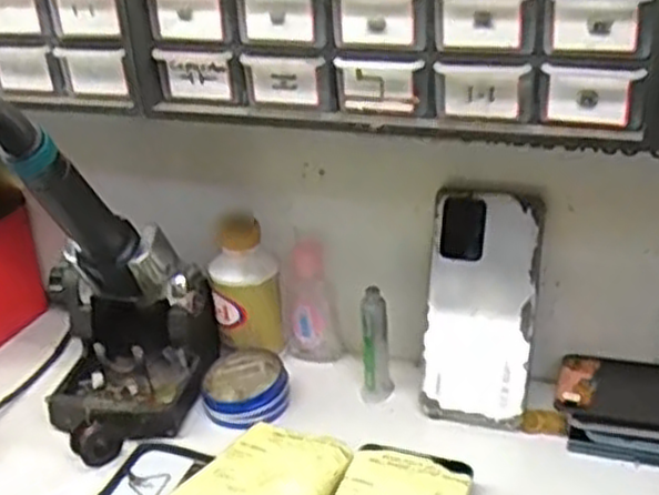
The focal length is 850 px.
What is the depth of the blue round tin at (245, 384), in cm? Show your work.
Edge pixels: (201, 388), (289, 388)
Physical size ≈ 6.6 cm
Apparent size = 289 - 201 = 88 px
Distance = focal length · physical size / apparent size = 850 · 6.6 / 88 = 63.8 cm
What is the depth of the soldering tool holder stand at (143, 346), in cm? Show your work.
Edge pixels: (149, 225), (149, 438)
Physical size ≈ 15.5 cm
Apparent size = 438 - 225 = 213 px
Distance = focal length · physical size / apparent size = 850 · 15.5 / 213 = 61.9 cm
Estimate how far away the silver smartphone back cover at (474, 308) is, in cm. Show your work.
Edge pixels: (491, 190), (470, 423)
Physical size ≈ 16.4 cm
Apparent size = √((491 - 470)² + (423 - 190)²) = 234 px
Distance = focal length · physical size / apparent size = 850 · 16.4 / 234 = 59.6 cm
